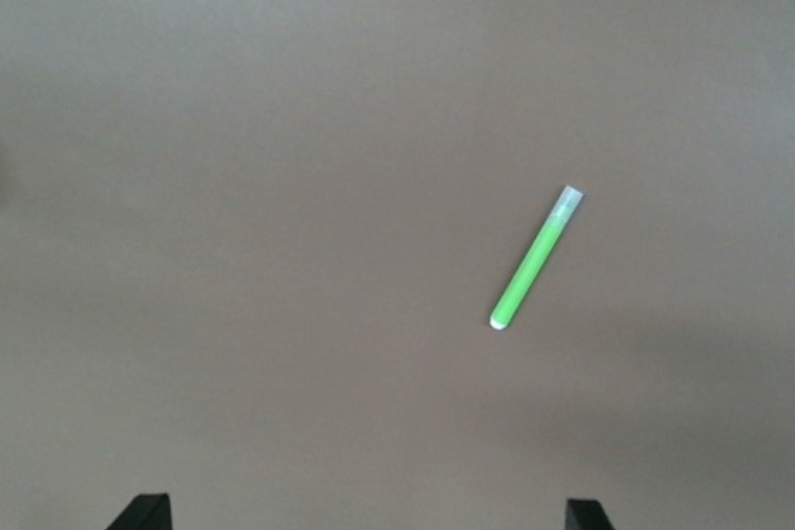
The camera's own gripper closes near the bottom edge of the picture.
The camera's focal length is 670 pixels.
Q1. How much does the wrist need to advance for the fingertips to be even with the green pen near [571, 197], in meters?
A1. 0.387 meters

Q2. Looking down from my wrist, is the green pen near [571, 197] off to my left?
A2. no

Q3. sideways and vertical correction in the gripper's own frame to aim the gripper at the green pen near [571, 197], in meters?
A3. right 0.137 meters, up 0.074 meters

